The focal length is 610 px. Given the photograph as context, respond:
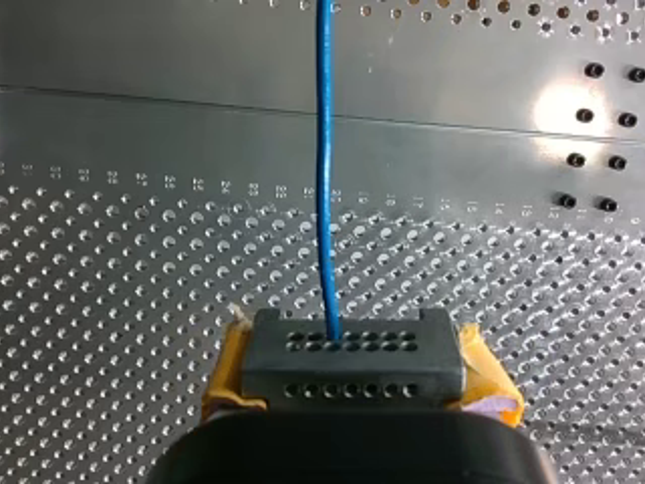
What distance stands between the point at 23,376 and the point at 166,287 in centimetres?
14.0

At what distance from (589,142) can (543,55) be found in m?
0.070

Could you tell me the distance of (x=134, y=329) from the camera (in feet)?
1.554

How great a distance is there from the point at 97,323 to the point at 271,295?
136mm

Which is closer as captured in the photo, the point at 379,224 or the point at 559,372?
the point at 379,224

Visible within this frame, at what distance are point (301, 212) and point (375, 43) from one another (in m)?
0.128

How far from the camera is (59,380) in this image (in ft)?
1.597

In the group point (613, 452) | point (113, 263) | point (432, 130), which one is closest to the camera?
point (432, 130)

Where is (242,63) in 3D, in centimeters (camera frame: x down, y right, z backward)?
(-12.1, -5.4, -41.7)

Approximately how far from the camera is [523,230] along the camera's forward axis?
44.4 centimetres

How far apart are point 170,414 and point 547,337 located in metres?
0.307

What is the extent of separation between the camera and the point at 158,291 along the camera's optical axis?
0.464 m

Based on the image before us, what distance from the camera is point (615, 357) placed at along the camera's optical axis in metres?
0.471

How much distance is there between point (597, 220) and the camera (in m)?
0.441

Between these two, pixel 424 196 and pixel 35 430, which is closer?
pixel 424 196

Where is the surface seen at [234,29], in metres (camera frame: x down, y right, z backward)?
(-0.141, -0.058, -0.411)

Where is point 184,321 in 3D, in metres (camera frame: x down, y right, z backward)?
(0.062, -0.106, -0.470)

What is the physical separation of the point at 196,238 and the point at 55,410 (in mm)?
192

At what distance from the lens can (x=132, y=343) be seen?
0.477 m

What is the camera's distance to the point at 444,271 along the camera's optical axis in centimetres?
45.4

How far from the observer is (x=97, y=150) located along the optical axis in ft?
1.430

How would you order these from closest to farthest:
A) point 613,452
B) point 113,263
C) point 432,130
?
point 432,130 < point 113,263 < point 613,452

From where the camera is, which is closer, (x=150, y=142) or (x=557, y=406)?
(x=150, y=142)
